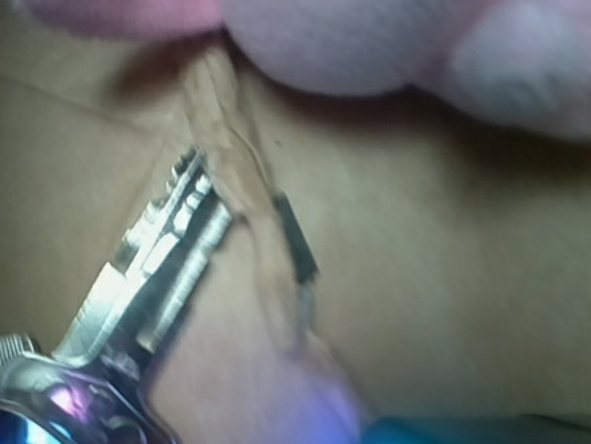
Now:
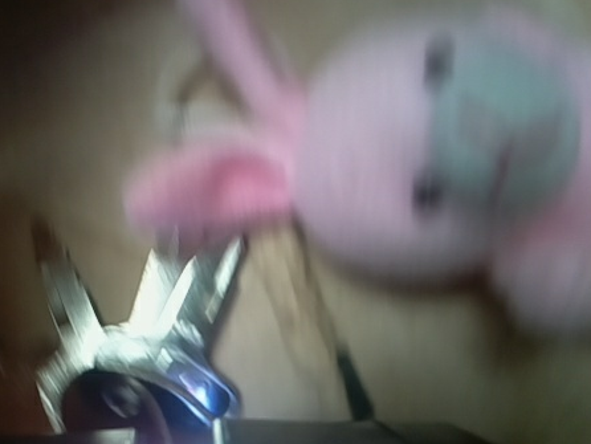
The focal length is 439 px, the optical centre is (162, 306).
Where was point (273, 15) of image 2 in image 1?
out of view
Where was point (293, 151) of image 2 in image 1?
out of view
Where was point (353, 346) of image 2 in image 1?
[293, 198]
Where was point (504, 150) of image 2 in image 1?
out of view
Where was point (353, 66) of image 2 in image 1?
out of view
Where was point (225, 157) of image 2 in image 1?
out of view
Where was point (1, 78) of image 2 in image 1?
out of view
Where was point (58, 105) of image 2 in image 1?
out of view
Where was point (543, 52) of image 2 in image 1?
out of view
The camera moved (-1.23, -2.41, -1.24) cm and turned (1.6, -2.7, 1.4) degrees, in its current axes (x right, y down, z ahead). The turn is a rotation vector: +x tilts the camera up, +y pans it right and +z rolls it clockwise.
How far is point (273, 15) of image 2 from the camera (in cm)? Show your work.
In image 1: out of view, so can't triangulate
Estimated depth ≈ 9.2 cm
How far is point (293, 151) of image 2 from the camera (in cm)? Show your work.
In image 1: out of view, so can't triangulate
Estimated depth ≈ 7.0 cm
